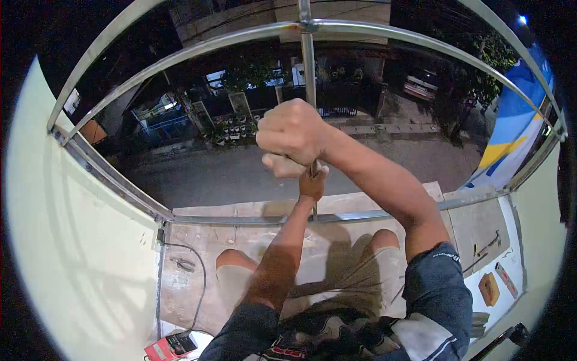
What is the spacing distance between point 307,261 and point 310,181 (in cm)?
49.2

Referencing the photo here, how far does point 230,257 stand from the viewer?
62.7 cm

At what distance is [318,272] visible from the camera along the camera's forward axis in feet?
2.473

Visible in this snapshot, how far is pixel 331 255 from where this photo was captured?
0.754m

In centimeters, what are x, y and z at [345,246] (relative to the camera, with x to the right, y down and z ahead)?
(24.6, 29.0, 76.3)

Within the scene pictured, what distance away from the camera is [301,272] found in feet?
2.487

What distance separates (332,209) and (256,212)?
0.402 meters

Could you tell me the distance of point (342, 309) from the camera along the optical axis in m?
0.434

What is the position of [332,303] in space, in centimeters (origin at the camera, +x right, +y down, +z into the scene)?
(12.3, 36.1, 45.4)

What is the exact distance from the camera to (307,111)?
23.5cm

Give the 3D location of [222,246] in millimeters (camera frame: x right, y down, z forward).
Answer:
(-362, 346, 893)

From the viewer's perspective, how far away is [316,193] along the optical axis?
0.469m

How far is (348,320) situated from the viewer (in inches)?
16.52

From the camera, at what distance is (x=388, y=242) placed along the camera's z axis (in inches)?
23.91
